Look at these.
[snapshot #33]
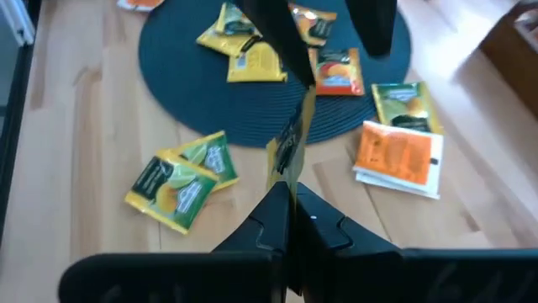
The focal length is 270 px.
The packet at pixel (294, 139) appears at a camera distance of 10.6 centimetres.
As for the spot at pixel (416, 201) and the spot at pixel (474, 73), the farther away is the spot at pixel (474, 73).
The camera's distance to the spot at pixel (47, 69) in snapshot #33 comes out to 36.8 centimetres.
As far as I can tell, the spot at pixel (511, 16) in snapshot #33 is 32.2 centimetres from the camera.
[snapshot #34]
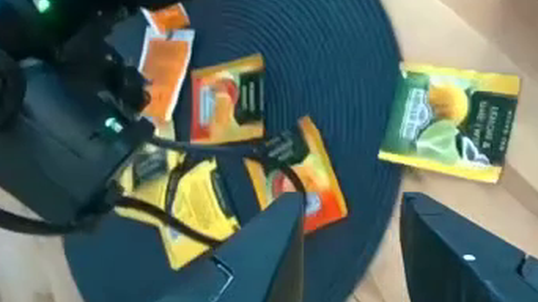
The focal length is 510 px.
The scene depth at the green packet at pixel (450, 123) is 30.6 centimetres.
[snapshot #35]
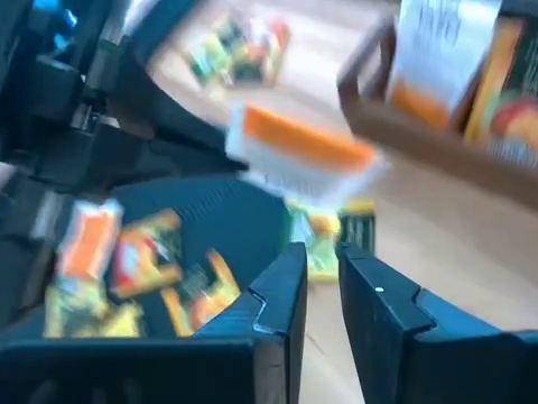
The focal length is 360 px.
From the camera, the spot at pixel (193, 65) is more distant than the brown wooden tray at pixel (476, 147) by 23.5 centimetres.
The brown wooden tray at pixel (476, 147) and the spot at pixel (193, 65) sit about 35.0 centimetres from each other.
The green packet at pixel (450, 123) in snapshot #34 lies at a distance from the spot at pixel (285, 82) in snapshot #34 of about 13.3 centimetres.
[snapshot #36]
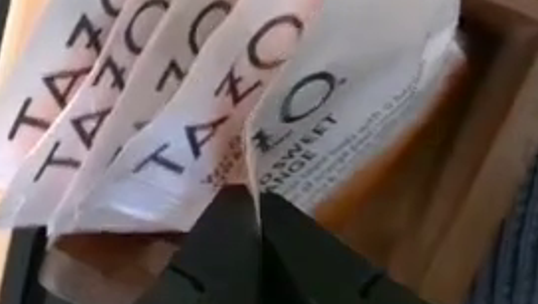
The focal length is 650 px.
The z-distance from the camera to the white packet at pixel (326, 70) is 9.9 centimetres.
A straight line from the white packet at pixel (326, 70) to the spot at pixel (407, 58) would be 1.7 centimetres long.
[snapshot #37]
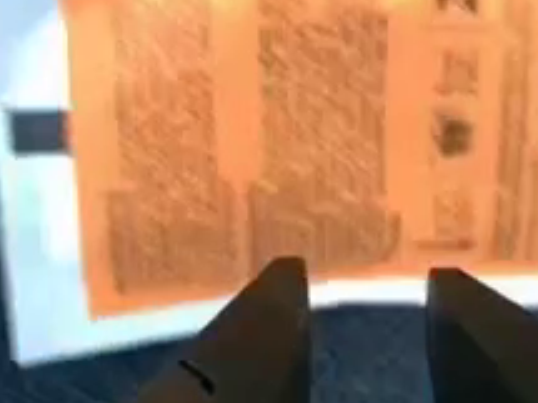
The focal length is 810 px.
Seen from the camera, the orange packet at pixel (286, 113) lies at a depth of 11.4 centimetres.
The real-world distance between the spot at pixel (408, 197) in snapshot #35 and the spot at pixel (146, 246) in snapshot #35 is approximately 25.1 centimetres.
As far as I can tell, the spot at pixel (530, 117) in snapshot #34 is 28.3 centimetres from the camera.
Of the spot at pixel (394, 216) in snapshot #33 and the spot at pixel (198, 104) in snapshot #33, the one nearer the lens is the spot at pixel (394, 216) in snapshot #33.
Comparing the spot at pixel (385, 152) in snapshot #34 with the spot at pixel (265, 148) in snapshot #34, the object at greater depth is the spot at pixel (265, 148) in snapshot #34.
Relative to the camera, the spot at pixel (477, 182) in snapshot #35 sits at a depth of 24.7 centimetres.
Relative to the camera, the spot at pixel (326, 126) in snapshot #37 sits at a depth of 11.5 centimetres.
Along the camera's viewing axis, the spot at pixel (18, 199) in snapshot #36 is 10.3 centimetres out.
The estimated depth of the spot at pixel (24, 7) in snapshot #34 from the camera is 26.3 centimetres.
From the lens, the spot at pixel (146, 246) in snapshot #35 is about 36.9 centimetres away.
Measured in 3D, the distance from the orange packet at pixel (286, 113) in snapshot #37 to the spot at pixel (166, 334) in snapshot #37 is 3.7 centimetres.
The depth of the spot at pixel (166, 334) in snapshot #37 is 12.2 centimetres.
